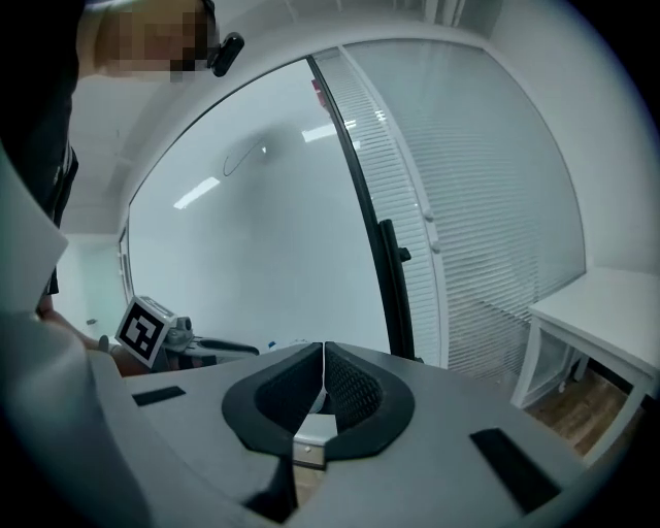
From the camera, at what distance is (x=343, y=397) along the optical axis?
7.5 centimetres

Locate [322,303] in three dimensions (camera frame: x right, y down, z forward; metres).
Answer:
(-0.013, 0.069, 0.266)

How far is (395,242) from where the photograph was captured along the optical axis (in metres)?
0.222

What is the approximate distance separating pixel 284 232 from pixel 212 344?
23.0 cm

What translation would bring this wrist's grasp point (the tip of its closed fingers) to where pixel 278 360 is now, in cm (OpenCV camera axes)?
(-2.2, 0.1, -2.9)

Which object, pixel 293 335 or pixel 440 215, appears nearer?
pixel 293 335

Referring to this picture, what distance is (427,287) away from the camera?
47.6cm

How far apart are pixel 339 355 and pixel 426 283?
507 mm

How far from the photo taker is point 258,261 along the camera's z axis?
28.9cm

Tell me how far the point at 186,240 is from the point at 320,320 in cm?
42.2

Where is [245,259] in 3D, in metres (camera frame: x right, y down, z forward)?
(-0.171, -0.010, 0.296)

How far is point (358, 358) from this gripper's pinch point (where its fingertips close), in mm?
36

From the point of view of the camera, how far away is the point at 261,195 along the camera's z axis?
0.282 meters

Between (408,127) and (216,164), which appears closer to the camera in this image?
(216,164)

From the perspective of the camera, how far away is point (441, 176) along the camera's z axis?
44.2 cm

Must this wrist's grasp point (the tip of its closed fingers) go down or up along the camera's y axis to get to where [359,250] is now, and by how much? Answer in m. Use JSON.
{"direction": "up", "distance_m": 0.076}

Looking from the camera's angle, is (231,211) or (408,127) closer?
(231,211)

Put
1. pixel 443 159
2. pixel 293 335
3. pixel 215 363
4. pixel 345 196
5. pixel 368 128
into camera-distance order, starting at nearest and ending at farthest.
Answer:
pixel 215 363, pixel 345 196, pixel 293 335, pixel 443 159, pixel 368 128

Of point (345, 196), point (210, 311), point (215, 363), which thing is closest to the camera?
point (215, 363)

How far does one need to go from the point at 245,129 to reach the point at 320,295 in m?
0.433

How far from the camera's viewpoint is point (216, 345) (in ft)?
0.676

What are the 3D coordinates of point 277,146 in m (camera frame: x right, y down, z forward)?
(-0.108, -0.245, 0.271)

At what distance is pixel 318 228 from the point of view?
0.261 meters

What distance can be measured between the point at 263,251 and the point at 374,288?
0.214 m

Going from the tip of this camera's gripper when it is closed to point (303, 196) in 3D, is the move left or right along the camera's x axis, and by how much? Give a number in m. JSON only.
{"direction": "left", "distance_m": 0.040}

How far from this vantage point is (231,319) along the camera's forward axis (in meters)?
0.315
